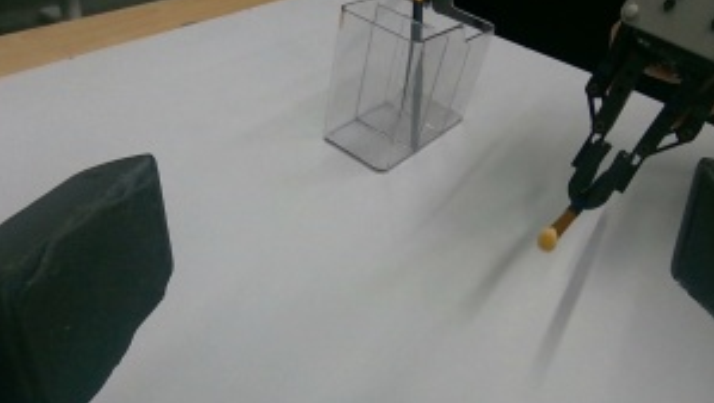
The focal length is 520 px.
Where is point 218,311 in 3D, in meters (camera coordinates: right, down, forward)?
(-0.069, 0.055, 0.266)

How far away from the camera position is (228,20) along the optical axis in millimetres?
528

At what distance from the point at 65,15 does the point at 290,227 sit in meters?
1.812

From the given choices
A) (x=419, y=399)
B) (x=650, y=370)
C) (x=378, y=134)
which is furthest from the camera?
(x=378, y=134)

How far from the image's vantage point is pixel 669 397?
26.6cm

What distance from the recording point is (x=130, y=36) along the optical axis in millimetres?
505

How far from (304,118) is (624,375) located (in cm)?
28.3

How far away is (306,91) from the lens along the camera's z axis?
17.56 inches

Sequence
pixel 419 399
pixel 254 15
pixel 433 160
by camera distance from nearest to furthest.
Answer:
1. pixel 419 399
2. pixel 433 160
3. pixel 254 15

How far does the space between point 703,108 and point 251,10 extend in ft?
1.450

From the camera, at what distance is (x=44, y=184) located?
31.3 centimetres

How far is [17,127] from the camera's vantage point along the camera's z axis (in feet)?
1.146

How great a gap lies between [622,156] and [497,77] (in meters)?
0.261

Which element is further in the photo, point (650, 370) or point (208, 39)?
point (208, 39)

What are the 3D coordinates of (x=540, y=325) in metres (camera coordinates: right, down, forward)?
(0.105, 0.071, 0.290)

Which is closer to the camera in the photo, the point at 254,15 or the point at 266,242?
the point at 266,242

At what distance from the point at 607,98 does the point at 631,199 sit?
0.456ft

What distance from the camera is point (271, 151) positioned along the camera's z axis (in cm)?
37.3

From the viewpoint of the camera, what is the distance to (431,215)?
0.349 m

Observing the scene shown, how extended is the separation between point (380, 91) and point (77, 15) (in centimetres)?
178.8

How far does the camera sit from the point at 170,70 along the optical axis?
435 millimetres

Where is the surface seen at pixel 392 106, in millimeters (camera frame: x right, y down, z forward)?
(24, -63, 342)
